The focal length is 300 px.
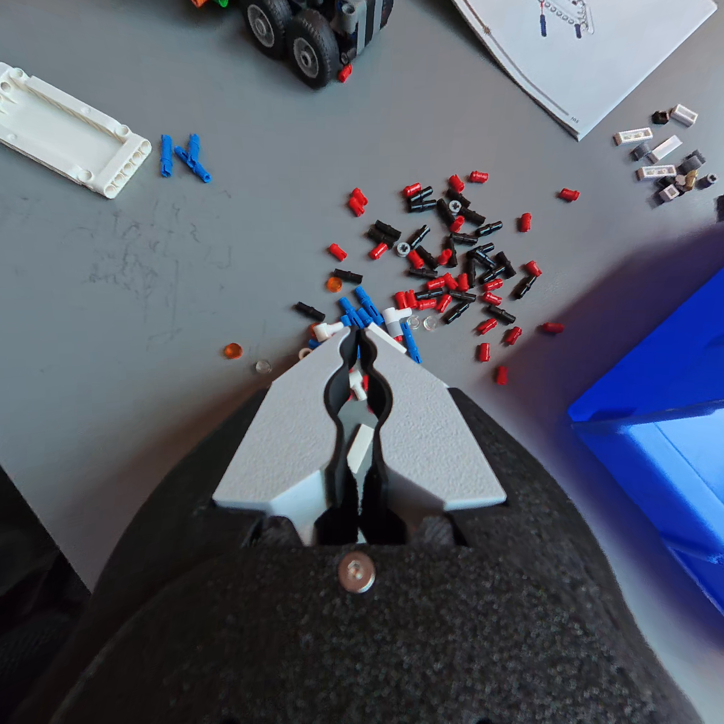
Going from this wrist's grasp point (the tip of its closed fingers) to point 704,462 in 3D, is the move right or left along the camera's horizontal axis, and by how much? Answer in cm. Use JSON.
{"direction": "right", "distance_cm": 19.5}

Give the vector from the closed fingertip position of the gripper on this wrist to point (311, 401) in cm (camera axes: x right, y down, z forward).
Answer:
(-1.4, 2.7, -6.2)

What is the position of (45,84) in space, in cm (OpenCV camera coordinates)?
(-17.3, -15.1, 16.6)

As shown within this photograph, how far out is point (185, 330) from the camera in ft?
0.526

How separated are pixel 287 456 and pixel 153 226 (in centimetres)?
16.6

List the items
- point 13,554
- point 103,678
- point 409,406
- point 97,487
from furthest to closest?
point 13,554
point 97,487
point 409,406
point 103,678

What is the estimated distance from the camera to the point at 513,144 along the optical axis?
0.196 m

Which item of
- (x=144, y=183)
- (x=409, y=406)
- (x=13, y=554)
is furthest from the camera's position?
(x=13, y=554)

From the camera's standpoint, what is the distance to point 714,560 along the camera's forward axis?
0.117 metres

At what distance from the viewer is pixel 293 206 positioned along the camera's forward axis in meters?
0.177

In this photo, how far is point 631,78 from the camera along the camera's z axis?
21.1 centimetres

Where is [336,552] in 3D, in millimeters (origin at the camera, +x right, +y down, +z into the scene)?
(-4, 33, 52)

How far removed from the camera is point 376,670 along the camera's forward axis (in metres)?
0.040

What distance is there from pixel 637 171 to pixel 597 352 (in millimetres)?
130

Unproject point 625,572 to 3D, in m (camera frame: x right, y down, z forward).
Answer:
(0.139, 0.111, 0.160)

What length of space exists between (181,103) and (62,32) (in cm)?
8.2

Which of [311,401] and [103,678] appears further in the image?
[311,401]

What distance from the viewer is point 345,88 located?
0.191 metres

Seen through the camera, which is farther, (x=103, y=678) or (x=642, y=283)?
(x=642, y=283)

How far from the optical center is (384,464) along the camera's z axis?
7.2 cm

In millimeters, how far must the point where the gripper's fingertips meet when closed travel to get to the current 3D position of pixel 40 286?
167

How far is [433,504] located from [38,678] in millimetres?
269

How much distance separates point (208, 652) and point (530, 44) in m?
0.332

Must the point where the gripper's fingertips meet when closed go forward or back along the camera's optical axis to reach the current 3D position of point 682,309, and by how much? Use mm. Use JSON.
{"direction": "forward", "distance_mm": 28}

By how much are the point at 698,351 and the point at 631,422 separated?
0.158ft

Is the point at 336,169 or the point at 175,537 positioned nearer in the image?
the point at 175,537

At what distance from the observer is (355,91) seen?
19.2 cm
